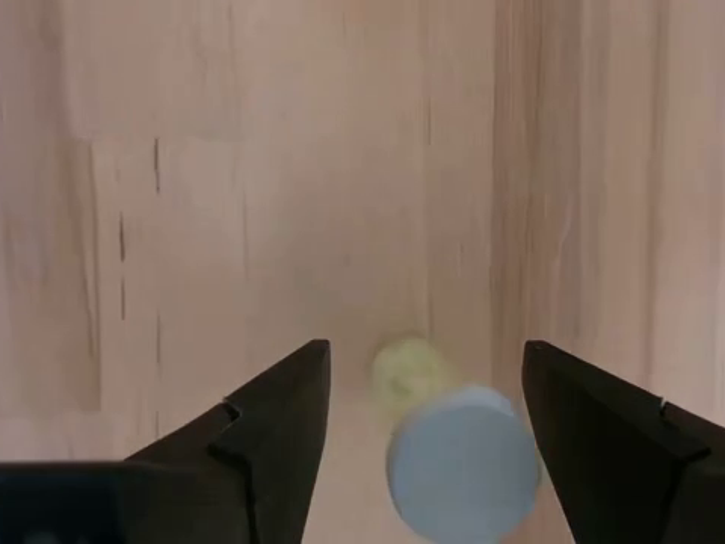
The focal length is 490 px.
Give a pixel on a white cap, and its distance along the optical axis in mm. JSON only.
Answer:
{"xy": [461, 463], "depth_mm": 79}

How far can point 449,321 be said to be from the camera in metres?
0.139

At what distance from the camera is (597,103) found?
13.6 cm

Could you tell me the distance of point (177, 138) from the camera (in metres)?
0.130

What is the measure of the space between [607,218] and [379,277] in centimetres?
6.9

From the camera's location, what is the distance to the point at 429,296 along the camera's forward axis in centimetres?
13.8

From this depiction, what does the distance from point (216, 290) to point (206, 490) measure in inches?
3.53

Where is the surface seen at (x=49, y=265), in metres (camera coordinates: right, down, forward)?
(-0.081, -0.002, 0.131)

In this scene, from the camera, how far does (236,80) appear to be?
0.130 metres

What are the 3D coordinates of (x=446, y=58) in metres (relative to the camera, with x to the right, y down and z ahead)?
(0.023, -0.058, 0.133)

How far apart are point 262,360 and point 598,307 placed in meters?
0.099

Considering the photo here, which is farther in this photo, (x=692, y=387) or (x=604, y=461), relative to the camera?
(x=692, y=387)

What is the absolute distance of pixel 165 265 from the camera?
0.133m

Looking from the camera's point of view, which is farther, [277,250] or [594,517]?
[277,250]

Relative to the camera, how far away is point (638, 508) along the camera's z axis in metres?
0.065

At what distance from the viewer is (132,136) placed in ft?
0.425

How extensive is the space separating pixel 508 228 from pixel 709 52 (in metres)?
0.079
